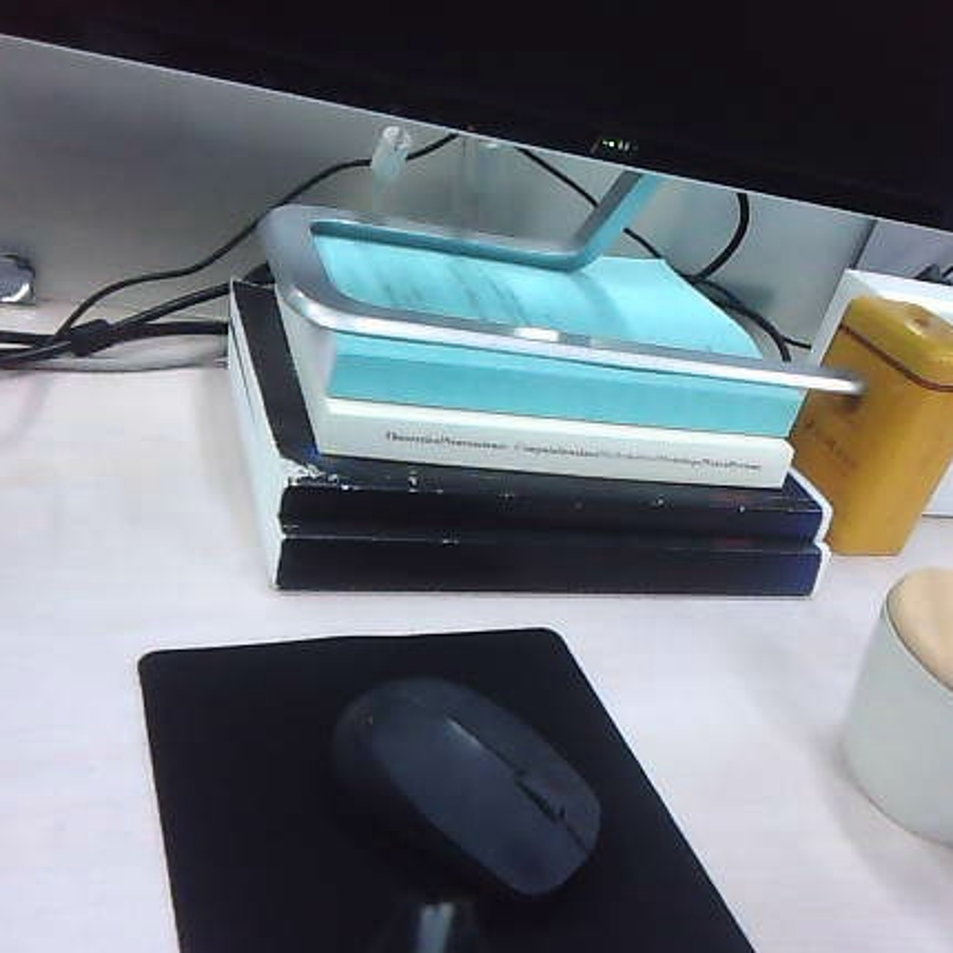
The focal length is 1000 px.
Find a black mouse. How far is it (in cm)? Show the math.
Pixel: (464, 783)
Endpoints: (354, 700), (581, 867)
Span in pixels = √((581 − 354)² + (867 − 700)²) = 282 px
Physical span ≈ 9.5 cm
Distance from the camera = focal length × physical span ÷ span in pixels = 1000 × 9.5 ÷ 282 = 33.7 cm
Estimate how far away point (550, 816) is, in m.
0.329
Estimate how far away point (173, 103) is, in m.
0.573
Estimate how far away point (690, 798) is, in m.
0.398
